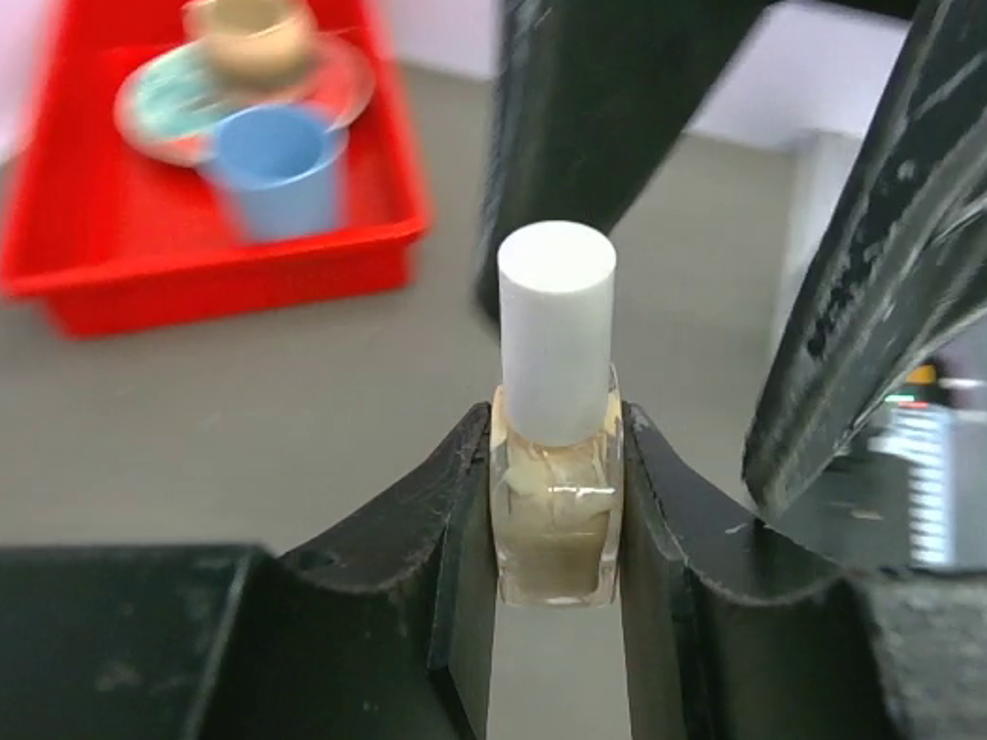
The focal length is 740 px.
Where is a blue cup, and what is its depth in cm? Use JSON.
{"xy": [274, 151], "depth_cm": 54.5}
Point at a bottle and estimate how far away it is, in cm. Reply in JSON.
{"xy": [554, 420], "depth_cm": 10.7}
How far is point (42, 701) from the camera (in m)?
0.030
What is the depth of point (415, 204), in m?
0.551
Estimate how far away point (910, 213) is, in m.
0.068
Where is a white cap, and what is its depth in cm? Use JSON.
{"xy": [554, 264], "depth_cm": 9.5}
